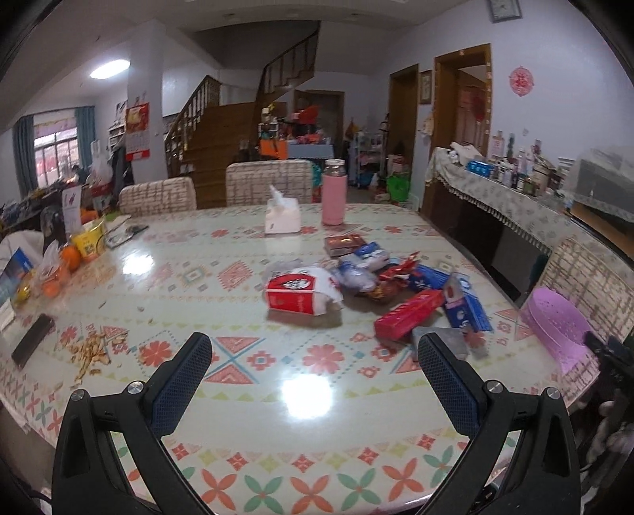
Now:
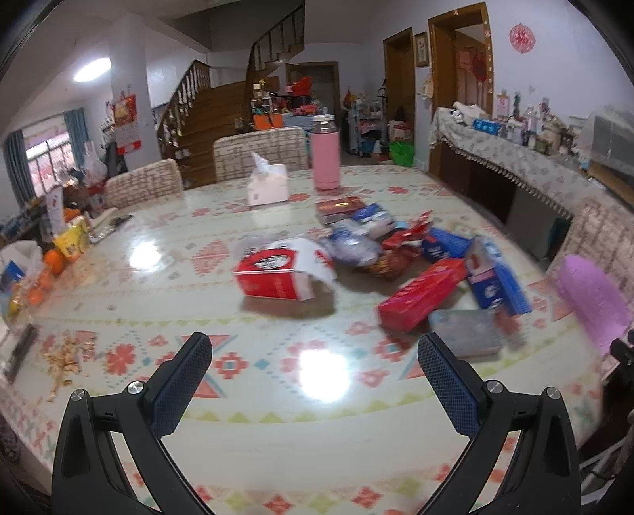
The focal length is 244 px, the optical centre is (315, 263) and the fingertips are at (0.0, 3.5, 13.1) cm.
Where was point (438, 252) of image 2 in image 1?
[422, 284]
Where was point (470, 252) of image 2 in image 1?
[447, 285]
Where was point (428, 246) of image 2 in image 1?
[415, 279]
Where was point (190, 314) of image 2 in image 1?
[222, 320]
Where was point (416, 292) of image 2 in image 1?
[403, 313]
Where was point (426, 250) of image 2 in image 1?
[413, 282]
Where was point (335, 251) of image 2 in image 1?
[342, 279]
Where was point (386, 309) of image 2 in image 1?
[380, 323]
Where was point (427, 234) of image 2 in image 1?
[414, 270]
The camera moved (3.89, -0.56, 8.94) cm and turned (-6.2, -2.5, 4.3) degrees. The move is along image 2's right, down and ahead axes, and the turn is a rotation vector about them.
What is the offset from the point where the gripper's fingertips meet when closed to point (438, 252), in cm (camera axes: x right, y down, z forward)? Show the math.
In image 1: (422, 284)
Lens distortion: small
Without the rotation = (422, 284) rotated by (6.2, 2.5, -4.3) degrees = (435, 249)
Shift in x = 435 - 438 = -3 px, too small to triangulate
Depth ≈ 31.5 cm
Right of the camera ≈ 17.5 cm
Down from the camera ≈ -1.6 cm
From the fingertips = (right, down, depth) - fingertips = (17.5, -1.6, 31.5) - (0.0, 3.5, 13.1) = (17.5, -5.1, 18.4) cm
Between the fingers? no
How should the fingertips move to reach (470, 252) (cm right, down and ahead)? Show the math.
In image 1: (447, 285)
Lens distortion: too large to triangulate
Depth ≈ 27.5 cm
Right of the camera ≈ 20.5 cm
Down from the camera ≈ -1.4 cm
From the fingertips = (right, down, depth) - fingertips = (20.5, -1.4, 27.5) - (0.0, 3.5, 13.1) = (20.5, -4.9, 14.4) cm
Between the fingers? no
